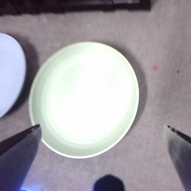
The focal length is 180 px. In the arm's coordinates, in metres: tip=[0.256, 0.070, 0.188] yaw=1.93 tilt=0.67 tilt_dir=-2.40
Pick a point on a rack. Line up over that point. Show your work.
Rack: at (63, 6)
Going straight down, the gripper lands at: (137, 139)
Error right in the picture ≈ -0.137 m
Error up in the picture ≈ 0.263 m
Picture right, in the arm's axes = (cos(yaw), sin(yaw)) = (cos(1.93), sin(1.93)) = (-0.352, 0.936)
Picture up, in the arm's axes = (-sin(yaw), cos(yaw)) = (-0.936, -0.352)
Move = error right · picture right + error up · picture up = -0.137 · (-0.352, 0.936) + 0.263 · (-0.936, -0.352) = (-0.198, -0.221) m
Target = tip + move = (0.256, 0.070) + (-0.198, -0.221) = (0.058, -0.151) m
Distance to move = √((-0.198)² + (-0.221)²) = 0.297 m
Lined up already (within 0.02 m)? 0.297 ≥ 0.02, so no
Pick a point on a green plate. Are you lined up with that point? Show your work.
Green plate: at (84, 99)
Going straight down, the gripper lands at: (137, 139)
Error right in the picture ≈ -0.096 m
Error up in the picture ≈ 0.071 m
Picture right, in the arm's axes = (cos(yaw), sin(yaw)) = (cos(1.93), sin(1.93)) = (-0.352, 0.936)
Picture up, in the arm's axes = (-sin(yaw), cos(yaw)) = (-0.936, -0.352)
Move = error right · picture right + error up · picture up = -0.096 · (-0.352, 0.936) + 0.071 · (-0.936, -0.352) = (-0.033, -0.115) m
Target = tip + move = (0.256, 0.070) + (-0.033, -0.115) = (0.223, -0.045) m
Distance to move = √((-0.033)² + (-0.115)²) = 0.120 m
Lined up (within 0.02 m)? 0.120 ≥ 0.02, so no
